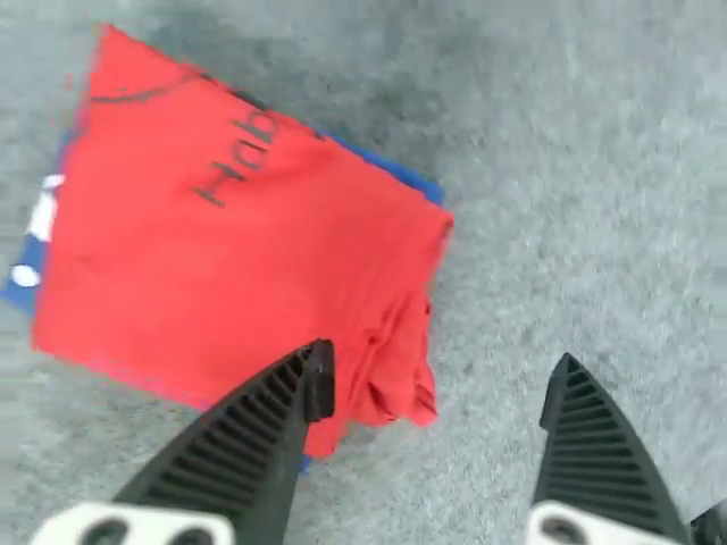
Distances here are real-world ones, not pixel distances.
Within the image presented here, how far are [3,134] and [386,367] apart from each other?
21.4cm

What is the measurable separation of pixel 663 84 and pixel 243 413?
0.278 meters

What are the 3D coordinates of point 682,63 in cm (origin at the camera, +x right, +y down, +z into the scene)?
(16.2, -11.1, 27.1)

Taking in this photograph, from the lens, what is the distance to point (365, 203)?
0.652ft

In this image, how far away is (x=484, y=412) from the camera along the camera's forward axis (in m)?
0.280

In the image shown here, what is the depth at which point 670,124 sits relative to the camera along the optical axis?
0.899 feet

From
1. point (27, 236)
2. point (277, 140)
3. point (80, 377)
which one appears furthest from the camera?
point (80, 377)

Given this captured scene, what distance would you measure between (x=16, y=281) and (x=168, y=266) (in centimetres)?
8.5

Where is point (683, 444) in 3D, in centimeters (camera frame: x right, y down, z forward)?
(17.5, 9.7, 29.1)

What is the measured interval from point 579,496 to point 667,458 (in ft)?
0.841

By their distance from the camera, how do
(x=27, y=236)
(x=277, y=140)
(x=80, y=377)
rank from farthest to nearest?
1. (x=80, y=377)
2. (x=27, y=236)
3. (x=277, y=140)

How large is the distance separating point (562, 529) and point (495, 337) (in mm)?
208

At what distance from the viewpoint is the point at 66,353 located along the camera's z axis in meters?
0.219

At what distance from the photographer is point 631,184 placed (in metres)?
0.276

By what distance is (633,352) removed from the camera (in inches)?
11.20

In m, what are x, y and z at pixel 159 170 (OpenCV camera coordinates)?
(-0.085, -0.040, 0.201)

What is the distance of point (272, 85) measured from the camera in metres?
0.255

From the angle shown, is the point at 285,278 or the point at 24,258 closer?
the point at 285,278

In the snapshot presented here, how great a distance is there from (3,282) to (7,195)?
0.139 ft

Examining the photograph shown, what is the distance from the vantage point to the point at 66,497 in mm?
265

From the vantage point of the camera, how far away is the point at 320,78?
0.256 meters

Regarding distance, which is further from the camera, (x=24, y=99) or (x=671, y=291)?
(x=671, y=291)

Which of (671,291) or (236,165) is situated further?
(671,291)
